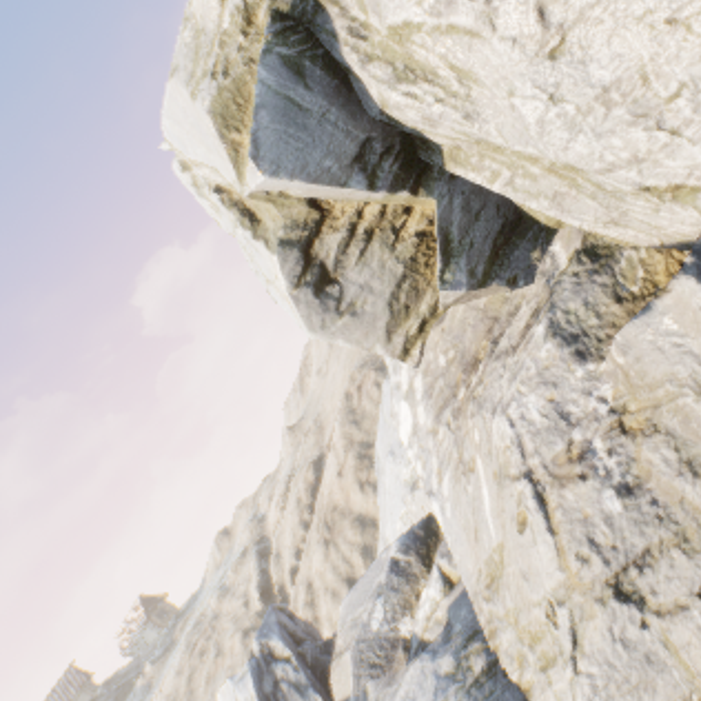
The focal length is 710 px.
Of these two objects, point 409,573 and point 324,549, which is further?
point 324,549

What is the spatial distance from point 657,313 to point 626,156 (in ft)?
8.23

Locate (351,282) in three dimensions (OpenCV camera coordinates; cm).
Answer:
(8, -158, 1599)

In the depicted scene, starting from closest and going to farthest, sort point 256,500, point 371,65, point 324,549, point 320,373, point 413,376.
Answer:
point 371,65 → point 413,376 → point 324,549 → point 320,373 → point 256,500

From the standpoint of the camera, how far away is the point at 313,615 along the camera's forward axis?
1263 inches

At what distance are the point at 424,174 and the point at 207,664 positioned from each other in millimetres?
36166

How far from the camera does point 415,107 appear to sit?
1133 centimetres

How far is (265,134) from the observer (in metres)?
12.6

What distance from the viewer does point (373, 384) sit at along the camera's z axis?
38094 millimetres

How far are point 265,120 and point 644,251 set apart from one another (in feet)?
22.9

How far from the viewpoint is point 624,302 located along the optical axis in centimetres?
1129

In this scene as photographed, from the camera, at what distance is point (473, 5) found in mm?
9033

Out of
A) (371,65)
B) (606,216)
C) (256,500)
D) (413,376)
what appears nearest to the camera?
(606,216)

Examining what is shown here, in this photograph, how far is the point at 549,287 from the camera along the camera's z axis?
41.6 ft

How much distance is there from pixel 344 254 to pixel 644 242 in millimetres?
6853

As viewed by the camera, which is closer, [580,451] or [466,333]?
[580,451]

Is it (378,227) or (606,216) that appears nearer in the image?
(606,216)

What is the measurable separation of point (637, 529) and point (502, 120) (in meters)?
6.62

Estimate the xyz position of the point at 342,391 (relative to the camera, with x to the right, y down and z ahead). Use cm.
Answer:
(-17, 200, 4193)

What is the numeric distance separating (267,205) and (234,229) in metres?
2.27

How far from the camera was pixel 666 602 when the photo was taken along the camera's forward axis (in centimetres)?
1043

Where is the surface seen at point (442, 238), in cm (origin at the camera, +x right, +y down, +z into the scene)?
(177, -218, 1336)

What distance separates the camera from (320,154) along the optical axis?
12.8 metres
